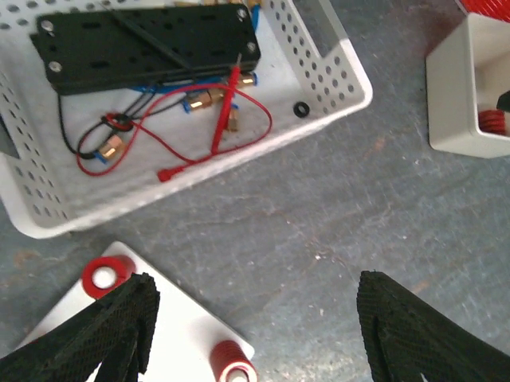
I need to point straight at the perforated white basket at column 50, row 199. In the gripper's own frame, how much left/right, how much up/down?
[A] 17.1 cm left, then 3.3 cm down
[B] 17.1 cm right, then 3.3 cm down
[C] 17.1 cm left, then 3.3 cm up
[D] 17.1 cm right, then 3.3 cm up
[A]

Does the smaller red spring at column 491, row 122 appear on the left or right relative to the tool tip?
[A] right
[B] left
[A]

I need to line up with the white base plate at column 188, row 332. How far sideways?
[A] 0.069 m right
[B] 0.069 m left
[B]

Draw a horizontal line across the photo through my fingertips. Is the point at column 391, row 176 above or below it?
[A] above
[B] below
[A]

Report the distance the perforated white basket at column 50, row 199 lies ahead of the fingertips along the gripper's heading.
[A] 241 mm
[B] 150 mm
[B]

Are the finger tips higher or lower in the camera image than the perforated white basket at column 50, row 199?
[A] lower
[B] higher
[A]

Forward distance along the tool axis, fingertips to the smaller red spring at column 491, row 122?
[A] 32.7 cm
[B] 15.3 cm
[A]

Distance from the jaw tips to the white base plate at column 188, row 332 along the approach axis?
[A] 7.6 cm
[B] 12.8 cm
[B]

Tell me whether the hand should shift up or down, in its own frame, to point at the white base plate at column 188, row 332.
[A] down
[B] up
[A]

